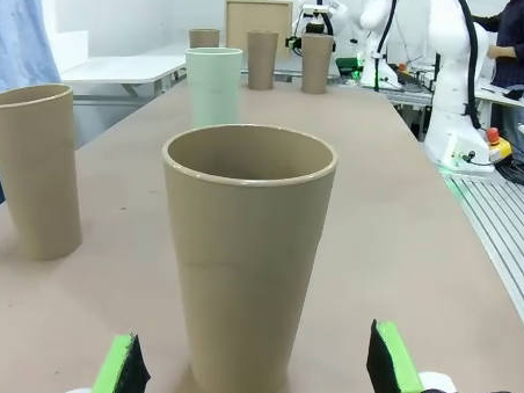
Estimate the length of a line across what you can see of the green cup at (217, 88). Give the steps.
Real size ~ 7.4 cm
Edge pixels: (190, 88), (239, 88)
Size in the image = 239 - 190 = 49 px
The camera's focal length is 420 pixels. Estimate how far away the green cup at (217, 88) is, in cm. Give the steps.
Depth = focal length * real size / size in the image = 420 * 7.4 / 49 = 63.4 cm
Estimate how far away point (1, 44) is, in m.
0.682
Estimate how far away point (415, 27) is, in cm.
296.1
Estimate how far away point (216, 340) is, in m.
0.229
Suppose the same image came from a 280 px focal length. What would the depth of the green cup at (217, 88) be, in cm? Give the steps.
Depth = focal length * real size / size in the image = 280 * 7.4 / 49 = 42.3 cm
